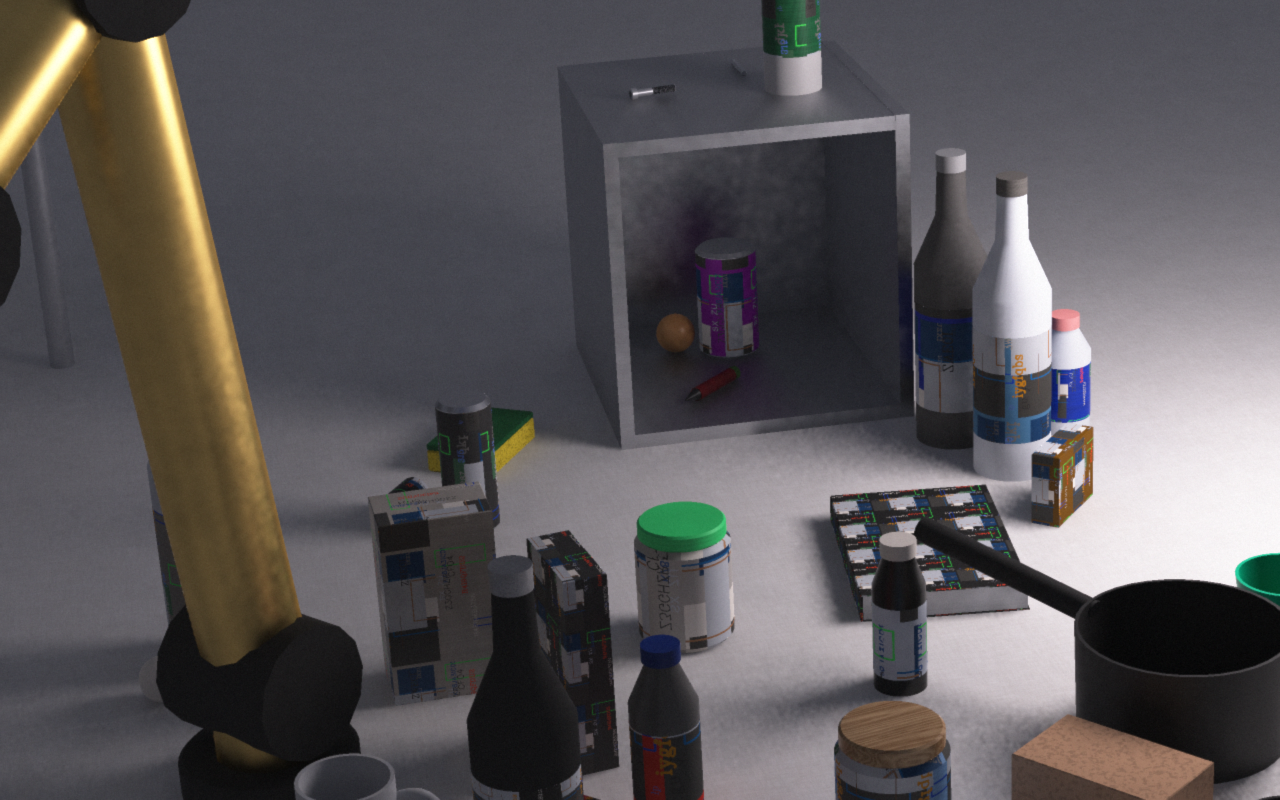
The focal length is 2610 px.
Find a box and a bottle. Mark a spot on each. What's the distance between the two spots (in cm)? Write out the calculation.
Box: pixel (578, 639), depth ≈ 202.9 cm
Bottle: pixel (946, 312), depth ≈ 258.9 cm
Gap across the image ≈ 44.5 cm
Depth gap = 258.9 - 202.9 = 56.0 cm
Straight-line distance = √(gap across the image² + depth gap²) = √(44.5² + 56.0²) = 71.5 cm
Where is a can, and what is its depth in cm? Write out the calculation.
Pixel: (467, 443)
Edges: (440, 462), (494, 457)
Size in pixels = √((494 - 440)² + (462 - 457)²) = 54 px
Actual size ≈ 5.1 cm
Distance = focal length × actual size / size in pixels = 2610 × 5.1 / 54 = 246.5 cm
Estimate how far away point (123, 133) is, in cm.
179.2
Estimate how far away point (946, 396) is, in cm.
262.2
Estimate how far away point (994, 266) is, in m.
2.500
